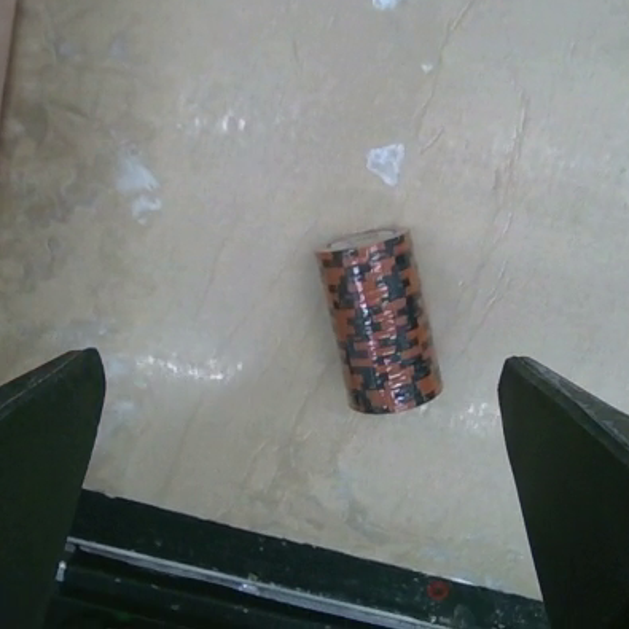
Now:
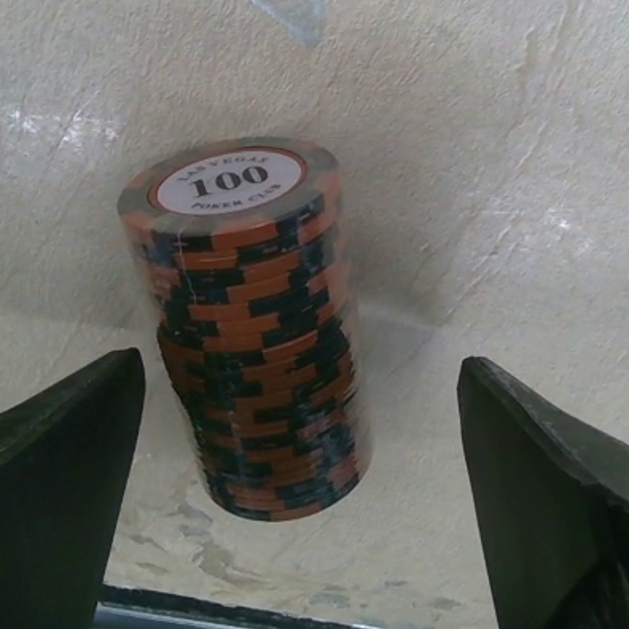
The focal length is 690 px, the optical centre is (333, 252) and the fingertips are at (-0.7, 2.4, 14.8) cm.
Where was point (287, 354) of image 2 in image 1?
[392, 307]
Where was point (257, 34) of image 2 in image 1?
[370, 182]
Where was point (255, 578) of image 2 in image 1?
[382, 532]
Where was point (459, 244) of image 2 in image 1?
[479, 280]
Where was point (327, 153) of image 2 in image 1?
[405, 228]
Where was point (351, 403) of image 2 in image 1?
[427, 347]
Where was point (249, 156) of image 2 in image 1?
[369, 233]
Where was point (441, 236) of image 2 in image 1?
[468, 276]
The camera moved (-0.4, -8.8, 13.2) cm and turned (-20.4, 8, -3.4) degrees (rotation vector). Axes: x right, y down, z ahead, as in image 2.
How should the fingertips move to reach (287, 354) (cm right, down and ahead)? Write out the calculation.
In image 1: (392, 307)
Lens distortion: small
Without the rotation = (392, 307) rotated by (20.4, -8, 3.4) degrees = (299, 57)
Parallax in y = 57 - 354 = -297 px
Pixels from centre = 57 - 252 = -195 px
Depth = (focal length · move down - pixels from centre · move ahead) / parallax = (690 · (-8.8) - (-195) · 13.2) / (-297) = (-6072 - (-2574)) / (-297) = -3498 / (-297) = 11.8 cm
Right of the camera = (x - centre x) · depth / focal length = (287 - 333) · 11.8 / 690 = -0.8 cm
Down from the camera = (y - centre y) · depth / focal length = (354 - 252) · 11.8 / 690 = 1.7 cm
From the fingertips = (right, down, depth) - fingertips = (-0.8, 1.7, 11.8) - (-0.7, 2.4, 14.8) = (-0.1, -0.7, -3.0) cm
Would the fingertips close on that exact spot? no
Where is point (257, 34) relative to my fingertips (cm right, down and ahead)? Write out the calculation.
In image 1: (370, 182)
Lens distortion: small
Without the rotation = (370, 182) rotated by (20.4, -8, 3.4) degrees = (284, -88)
Parallax in y = -88 - 34 = -122 px
Pixels from centre = -88 - 252 = -340 px
Depth = (focal length · move down - pixels from centre · move ahead) / parallax = (690 · (-8.8) - (-340) · 13.2) / (-122) = (-6072 - (-4488)) / (-122) = -1584 / (-122) = 13.0 cm
Right of the camera = (x - centre x) · depth / focal length = (257 - 333) · 13.0 / 690 = -1.4 cm
Down from the camera = (y - centre y) · depth / focal length = (34 - 252) · 13.0 / 690 = -4.1 cm
From the fingertips = (right, down, depth) - fingertips = (-1.4, -4.1, 13.0) - (-0.7, 2.4, 14.8) = (-0.7, -6.5, -1.8) cm
Would the fingertips close on that exact spot? no
